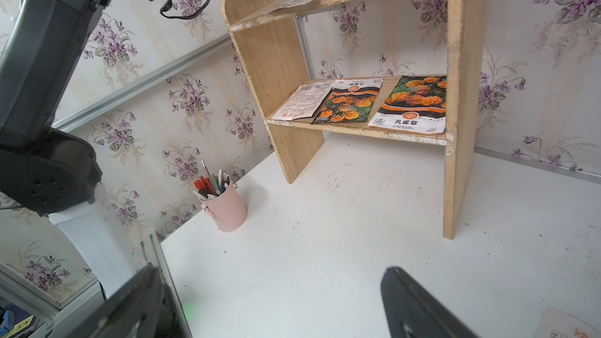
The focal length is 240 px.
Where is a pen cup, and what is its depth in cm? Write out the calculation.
Pixel: (226, 209)
Opposite edges: (213, 219), (240, 198)
Apparent size = √((240 − 213)² + (219 − 198)²) = 34 px
Real size ≈ 8.5 cm
Depth = focal length × real size / apparent size = 240 × 8.5 / 34 = 60.0 cm
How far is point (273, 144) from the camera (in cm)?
64.4
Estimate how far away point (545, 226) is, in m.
0.411
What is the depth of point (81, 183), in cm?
30.8
